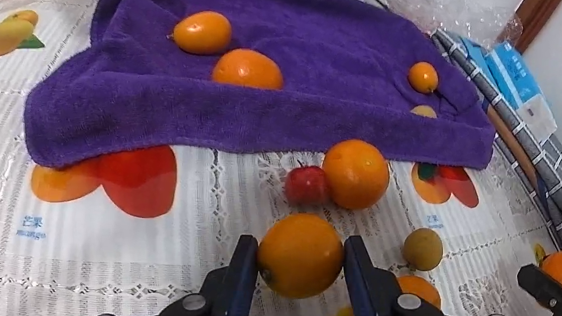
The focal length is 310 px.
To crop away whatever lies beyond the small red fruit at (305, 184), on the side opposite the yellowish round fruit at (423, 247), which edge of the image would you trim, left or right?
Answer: left
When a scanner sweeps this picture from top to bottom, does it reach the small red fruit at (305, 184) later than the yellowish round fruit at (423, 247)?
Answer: no
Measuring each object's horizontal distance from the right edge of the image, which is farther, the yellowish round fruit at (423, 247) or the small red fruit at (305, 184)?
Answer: the small red fruit
